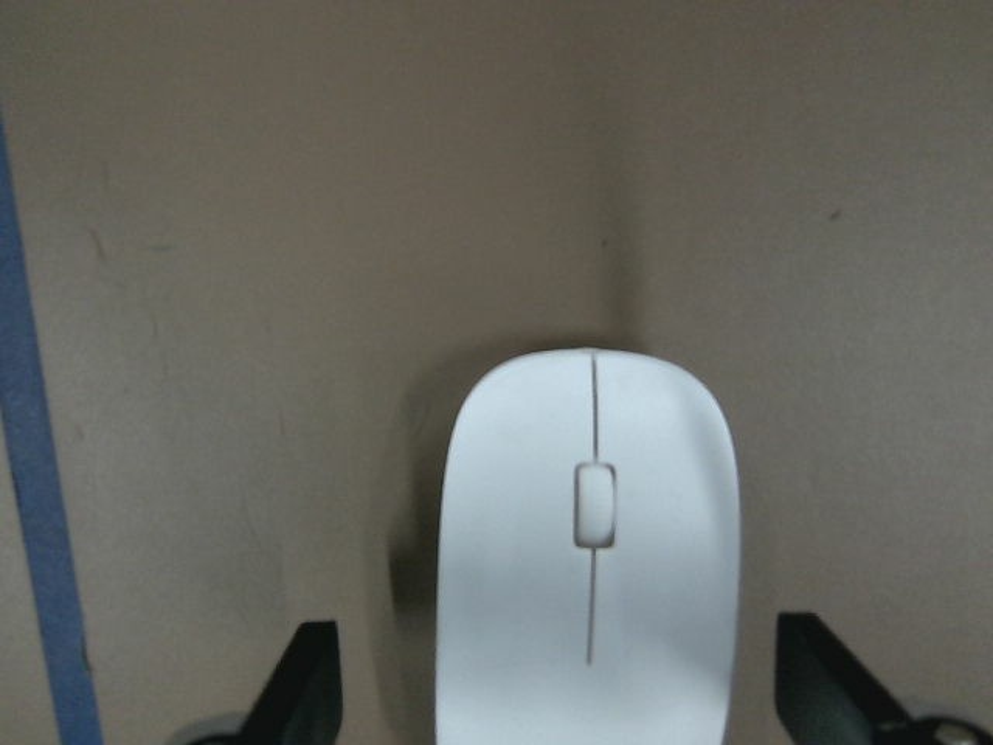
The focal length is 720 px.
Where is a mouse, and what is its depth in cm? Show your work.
Position in the image: (591, 528)
Edges: (439, 547), (739, 547)
Size in the image = 739 − 439 = 300 px
Physical size ≈ 5.7 cm
Depth = focal length × physical size ÷ size in the image = 720 × 5.7 ÷ 300 = 13.7 cm
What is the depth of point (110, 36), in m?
0.135
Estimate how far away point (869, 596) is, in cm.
16.1
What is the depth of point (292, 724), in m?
0.110
